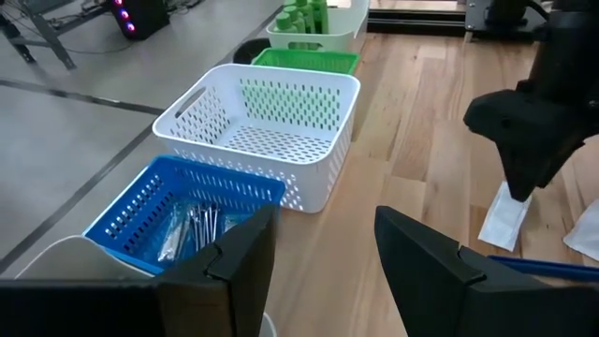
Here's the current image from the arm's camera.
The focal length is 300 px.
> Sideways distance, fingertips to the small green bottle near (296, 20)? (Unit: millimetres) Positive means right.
-20
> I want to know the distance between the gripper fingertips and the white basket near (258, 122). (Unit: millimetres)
338
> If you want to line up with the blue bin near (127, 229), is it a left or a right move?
left
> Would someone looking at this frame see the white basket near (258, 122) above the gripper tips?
yes
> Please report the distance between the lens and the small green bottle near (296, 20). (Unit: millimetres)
476
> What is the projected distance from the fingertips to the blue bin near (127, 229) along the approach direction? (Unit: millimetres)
160
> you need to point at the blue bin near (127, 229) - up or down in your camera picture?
down
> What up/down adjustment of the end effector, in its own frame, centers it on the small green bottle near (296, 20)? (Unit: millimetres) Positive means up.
117
